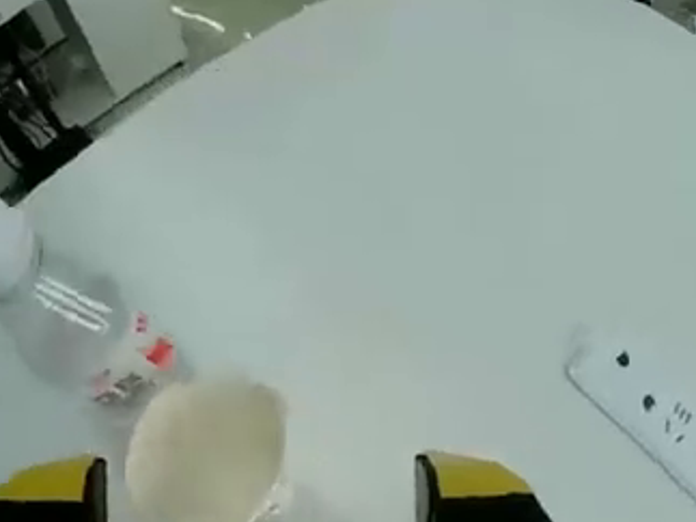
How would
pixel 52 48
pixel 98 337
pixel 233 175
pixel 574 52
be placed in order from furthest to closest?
pixel 52 48 → pixel 574 52 → pixel 233 175 → pixel 98 337

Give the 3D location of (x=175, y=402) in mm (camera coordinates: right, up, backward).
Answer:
(-71, -60, -174)

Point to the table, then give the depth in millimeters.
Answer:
(466, 147), 360 millimeters

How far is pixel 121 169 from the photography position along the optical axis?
38.0cm

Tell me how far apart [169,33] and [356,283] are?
1.84 m

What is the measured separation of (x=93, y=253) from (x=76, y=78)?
2.07m

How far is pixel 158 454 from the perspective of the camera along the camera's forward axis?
0.539 ft

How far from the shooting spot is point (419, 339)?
276 mm

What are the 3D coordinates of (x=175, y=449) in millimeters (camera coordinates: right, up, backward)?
(-68, -78, -165)

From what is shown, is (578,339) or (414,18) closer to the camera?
(578,339)

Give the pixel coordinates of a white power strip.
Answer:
(692, 454)

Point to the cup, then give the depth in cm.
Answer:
[205, 454], 16.5 cm

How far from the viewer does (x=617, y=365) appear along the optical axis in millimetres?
254

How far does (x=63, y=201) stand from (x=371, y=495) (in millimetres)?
363

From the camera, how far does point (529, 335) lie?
0.27m

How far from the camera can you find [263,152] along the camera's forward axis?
37.4 cm

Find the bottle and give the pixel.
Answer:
(61, 316)

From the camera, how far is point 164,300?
30.2 centimetres

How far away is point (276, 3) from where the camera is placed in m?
2.10

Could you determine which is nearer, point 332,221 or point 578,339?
point 578,339

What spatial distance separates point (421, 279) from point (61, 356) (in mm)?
219
